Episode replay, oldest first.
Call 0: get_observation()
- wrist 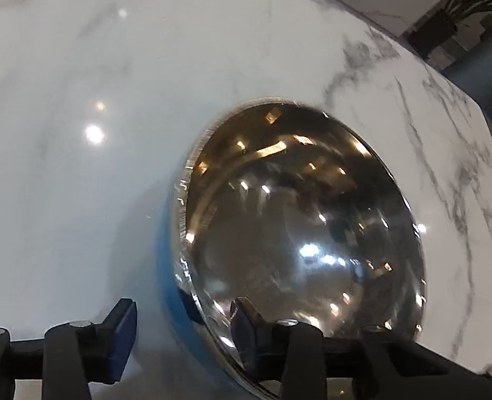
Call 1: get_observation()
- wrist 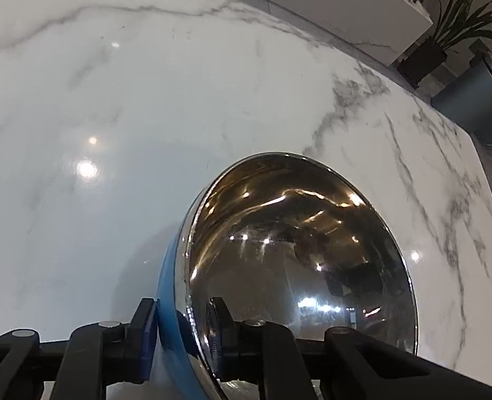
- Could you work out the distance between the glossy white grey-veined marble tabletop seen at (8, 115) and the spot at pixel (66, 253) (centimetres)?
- About 8.7 centimetres
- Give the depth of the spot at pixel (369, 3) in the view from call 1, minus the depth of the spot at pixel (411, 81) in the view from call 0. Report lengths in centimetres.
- 86.1 centimetres
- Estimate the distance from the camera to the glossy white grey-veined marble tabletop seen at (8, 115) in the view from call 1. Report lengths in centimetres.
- About 18.6 centimetres
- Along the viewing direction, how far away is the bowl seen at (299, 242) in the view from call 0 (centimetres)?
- About 18.0 centimetres
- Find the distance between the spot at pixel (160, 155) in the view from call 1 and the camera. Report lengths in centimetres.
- About 22.8 centimetres
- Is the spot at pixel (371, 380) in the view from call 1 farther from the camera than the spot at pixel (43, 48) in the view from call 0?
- No
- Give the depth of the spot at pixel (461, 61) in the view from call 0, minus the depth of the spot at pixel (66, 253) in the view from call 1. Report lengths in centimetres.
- 134.7 centimetres
